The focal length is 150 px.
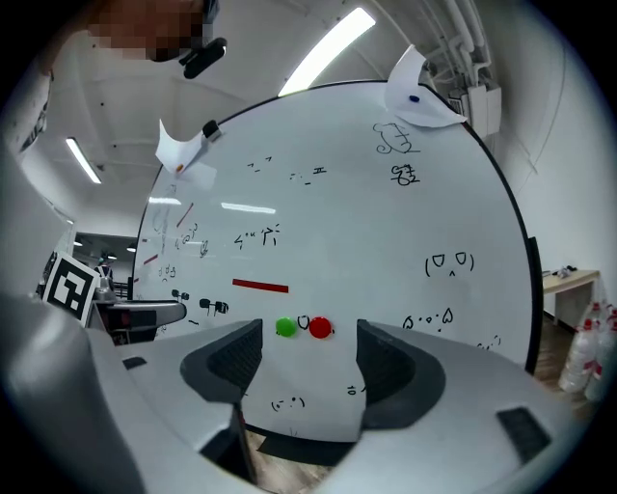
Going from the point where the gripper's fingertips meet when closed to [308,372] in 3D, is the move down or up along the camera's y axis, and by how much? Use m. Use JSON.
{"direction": "down", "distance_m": 0.127}

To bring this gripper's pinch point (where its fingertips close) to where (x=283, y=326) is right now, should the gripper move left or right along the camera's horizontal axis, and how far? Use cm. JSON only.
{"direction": "left", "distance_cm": 2.7}

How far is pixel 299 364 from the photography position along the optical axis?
0.178m

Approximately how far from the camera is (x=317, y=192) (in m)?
0.234

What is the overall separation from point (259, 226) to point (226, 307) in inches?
6.12

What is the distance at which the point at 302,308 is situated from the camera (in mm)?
197

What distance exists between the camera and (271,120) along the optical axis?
0.323m

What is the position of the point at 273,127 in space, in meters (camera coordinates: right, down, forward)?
(-0.091, -0.312, 0.310)

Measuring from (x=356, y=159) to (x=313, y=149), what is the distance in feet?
0.293

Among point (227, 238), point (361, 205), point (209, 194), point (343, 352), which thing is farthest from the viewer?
point (209, 194)

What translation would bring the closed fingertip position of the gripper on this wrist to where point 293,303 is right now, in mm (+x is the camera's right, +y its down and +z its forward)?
(-15, 27, 95)

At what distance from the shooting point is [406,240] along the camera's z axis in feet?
0.604

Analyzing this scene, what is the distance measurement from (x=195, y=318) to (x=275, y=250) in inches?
9.04

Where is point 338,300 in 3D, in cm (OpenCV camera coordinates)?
(4.1, 7.1, 18.8)

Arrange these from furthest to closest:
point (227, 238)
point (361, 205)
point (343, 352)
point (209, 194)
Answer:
point (209, 194)
point (227, 238)
point (361, 205)
point (343, 352)

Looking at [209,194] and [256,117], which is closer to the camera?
[209,194]

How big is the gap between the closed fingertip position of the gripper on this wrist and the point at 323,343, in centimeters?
11.0

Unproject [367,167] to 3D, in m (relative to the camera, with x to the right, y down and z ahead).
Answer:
(0.103, -0.140, 0.223)

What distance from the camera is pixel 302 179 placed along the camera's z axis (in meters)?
0.247

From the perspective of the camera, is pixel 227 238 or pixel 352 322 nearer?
pixel 352 322

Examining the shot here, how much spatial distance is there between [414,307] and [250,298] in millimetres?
242

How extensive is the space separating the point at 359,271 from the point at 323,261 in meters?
0.051

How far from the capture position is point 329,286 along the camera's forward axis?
7.71 inches

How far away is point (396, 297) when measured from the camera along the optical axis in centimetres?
17.1

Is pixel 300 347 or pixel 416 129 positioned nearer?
pixel 300 347

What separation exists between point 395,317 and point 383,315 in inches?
0.69

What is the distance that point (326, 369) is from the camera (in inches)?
6.64
